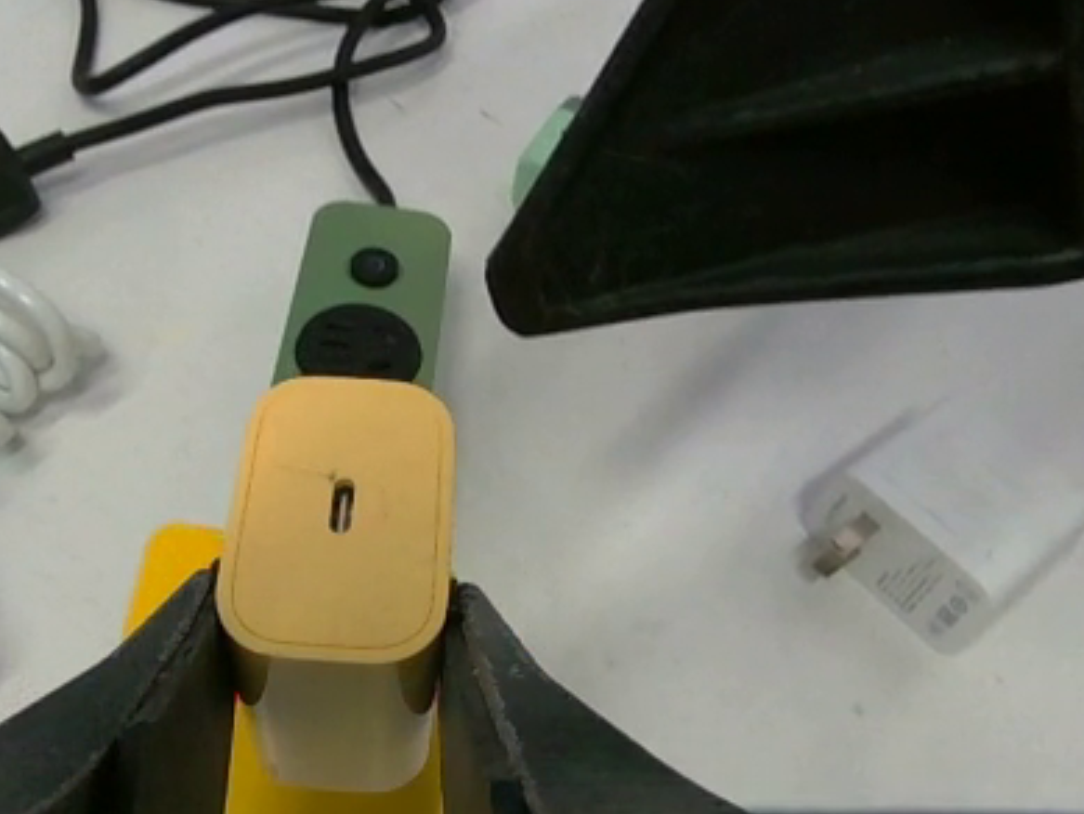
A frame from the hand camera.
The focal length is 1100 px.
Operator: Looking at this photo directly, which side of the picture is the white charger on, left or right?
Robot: right
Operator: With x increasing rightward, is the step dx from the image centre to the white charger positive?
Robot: yes
